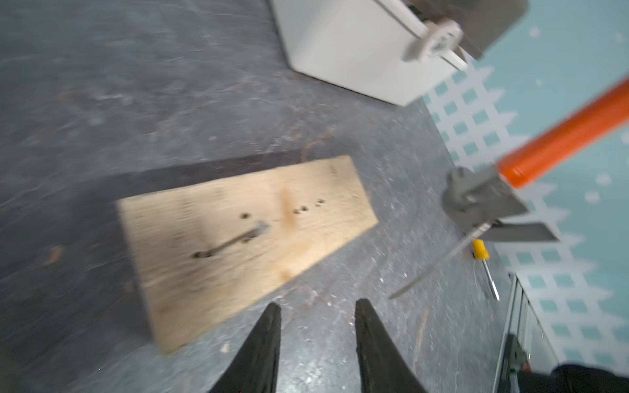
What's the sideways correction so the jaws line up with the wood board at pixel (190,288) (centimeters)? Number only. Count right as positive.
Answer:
-7.0
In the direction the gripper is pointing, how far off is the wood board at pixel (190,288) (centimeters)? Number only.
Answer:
2.3
